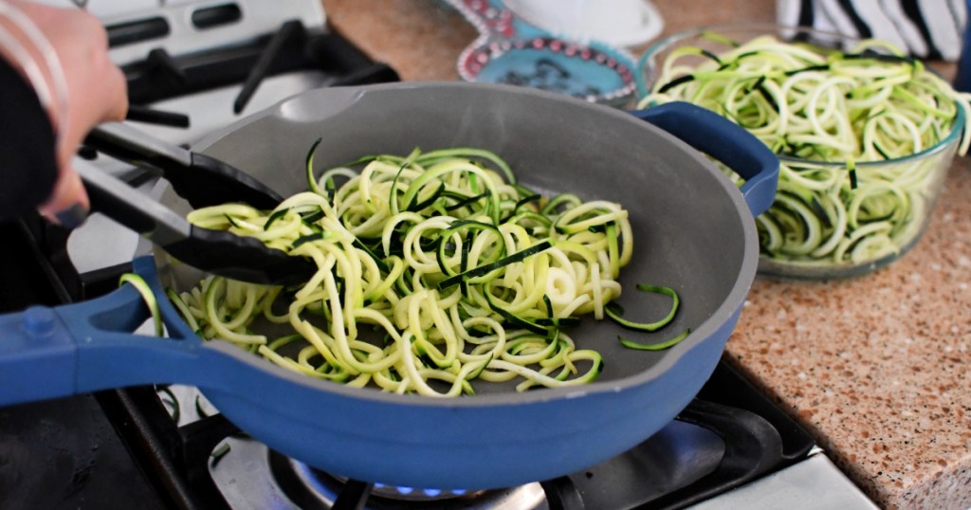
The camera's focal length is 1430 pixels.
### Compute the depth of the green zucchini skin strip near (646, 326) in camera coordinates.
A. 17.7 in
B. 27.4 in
B

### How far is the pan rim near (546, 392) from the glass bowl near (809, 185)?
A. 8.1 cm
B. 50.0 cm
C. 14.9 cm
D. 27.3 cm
D

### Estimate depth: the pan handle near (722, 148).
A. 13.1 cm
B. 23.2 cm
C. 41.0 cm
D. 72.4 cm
D

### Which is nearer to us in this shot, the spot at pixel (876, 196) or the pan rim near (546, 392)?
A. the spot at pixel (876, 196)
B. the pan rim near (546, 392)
B

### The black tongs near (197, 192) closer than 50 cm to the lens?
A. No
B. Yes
A

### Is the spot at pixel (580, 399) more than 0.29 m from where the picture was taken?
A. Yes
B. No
A

